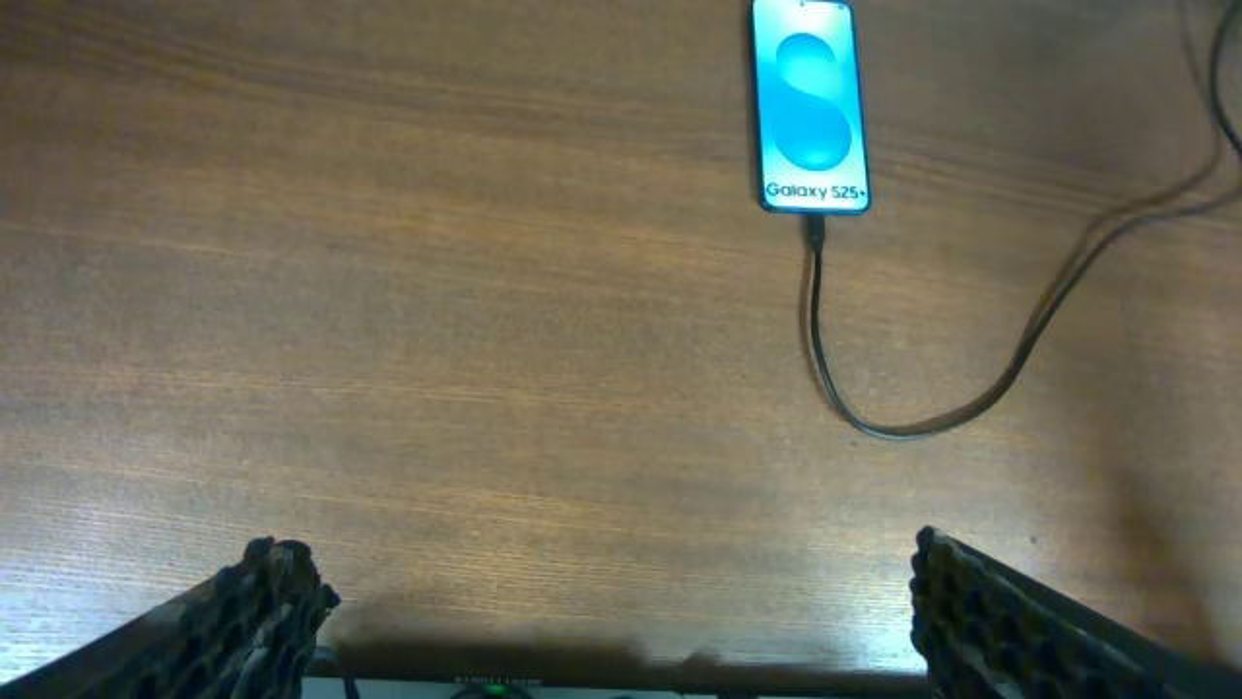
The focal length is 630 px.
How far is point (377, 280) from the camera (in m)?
0.373
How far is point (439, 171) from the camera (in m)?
0.389
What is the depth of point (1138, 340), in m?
0.442
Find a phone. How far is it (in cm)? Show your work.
Position in the image: (808, 86)
Edge pixels: (757, 108), (860, 104)
Size in the image = sqrt((860 - 757)^2 + (108 - 104)^2) = 103 px
Physical size ≈ 7.3 cm
Depth = focal length * physical size / size in the image = 630 * 7.3 / 103 = 44.7 cm
